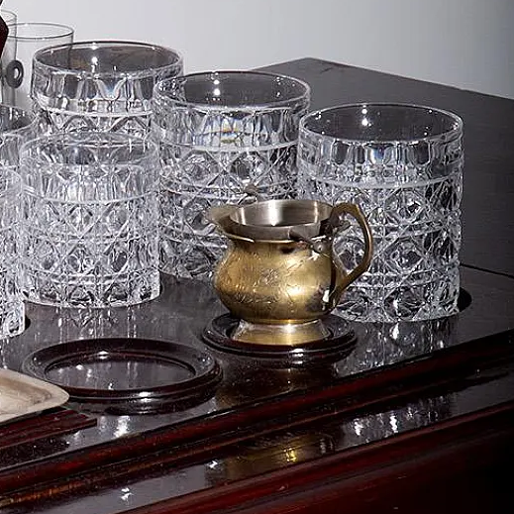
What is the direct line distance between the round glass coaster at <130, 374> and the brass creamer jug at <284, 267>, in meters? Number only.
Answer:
0.10
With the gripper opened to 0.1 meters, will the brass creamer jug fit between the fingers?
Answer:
yep
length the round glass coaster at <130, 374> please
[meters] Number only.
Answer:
0.09
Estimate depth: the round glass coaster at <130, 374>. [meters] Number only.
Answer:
2.00
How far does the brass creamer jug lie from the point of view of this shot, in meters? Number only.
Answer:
2.03
